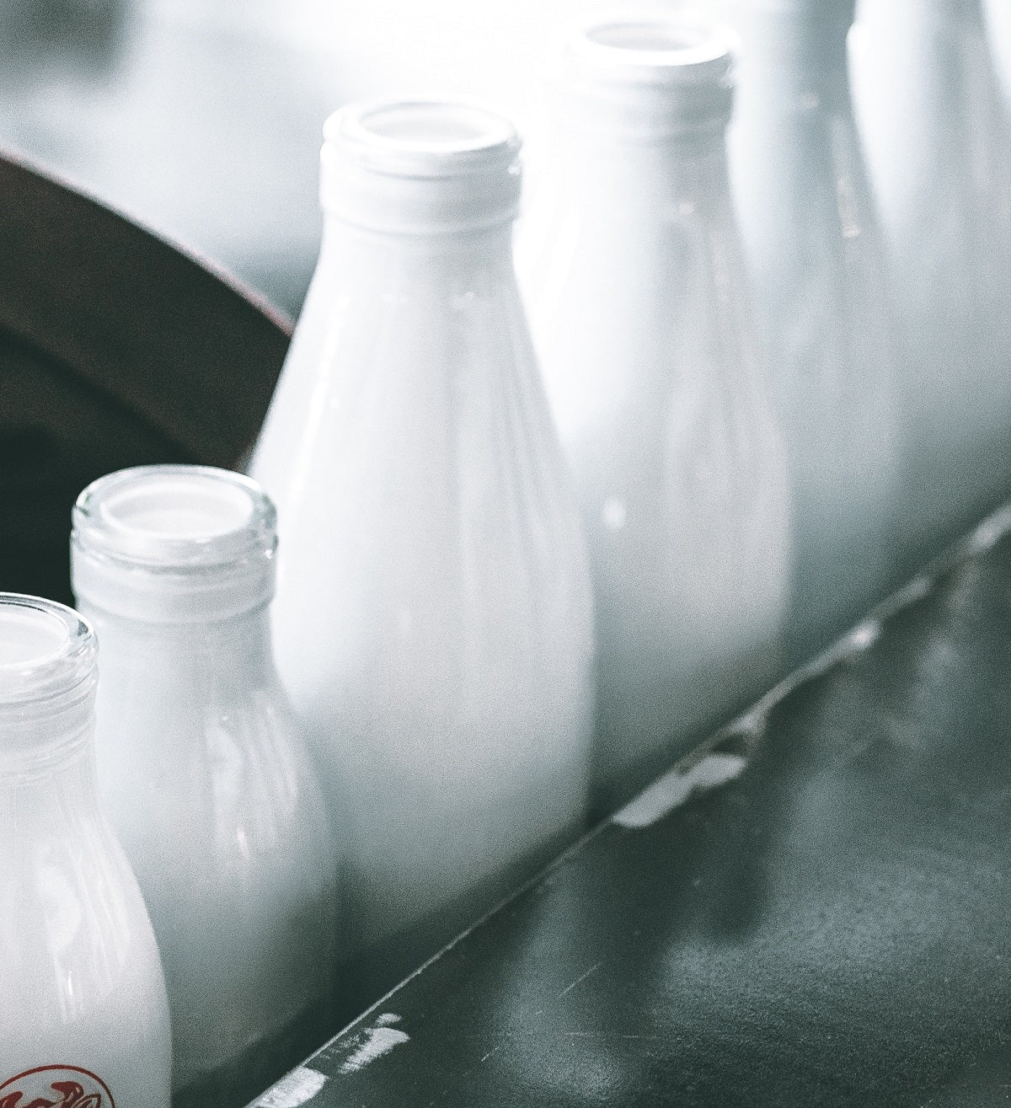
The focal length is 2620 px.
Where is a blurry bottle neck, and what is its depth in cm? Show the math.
Pixel: (419, 242)
Edges: (323, 235), (511, 242)
Size in pixels = √((511 - 323)² + (242 - 235)²) = 188 px
True size ≈ 4.6 cm
Depth = focal length · true size / size in pixels = 2620 · 4.6 / 188 = 64.1 cm
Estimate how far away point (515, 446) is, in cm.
65.6
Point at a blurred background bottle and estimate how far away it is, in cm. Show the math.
Pixel: (430, 534)
Edges: (404, 102), (444, 939)
Size in pixels = √((444 - 404)² + (939 - 102)²) = 838 px
True size ≈ 20.9 cm
Depth = focal length · true size / size in pixels = 2620 · 20.9 / 838 = 65.3 cm
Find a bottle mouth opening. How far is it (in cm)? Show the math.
Pixel: (175, 516)
Edges: (73, 514), (275, 521)
Size in pixels = √((275 - 73)² + (521 - 514)²) = 202 px
True size ≈ 4.7 cm
Depth = focal length · true size / size in pixels = 2620 · 4.7 / 202 = 61.0 cm
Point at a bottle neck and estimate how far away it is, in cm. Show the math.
Pixel: (186, 648)
Edges: (99, 644), (270, 653)
Size in pixels = √((270 - 99)² + (653 - 644)²) = 171 px
True size ≈ 3.9 cm
Depth = focal length · true size / size in pixels = 2620 · 3.9 / 171 = 59.8 cm
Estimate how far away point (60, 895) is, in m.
0.56
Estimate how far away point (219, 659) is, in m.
0.60
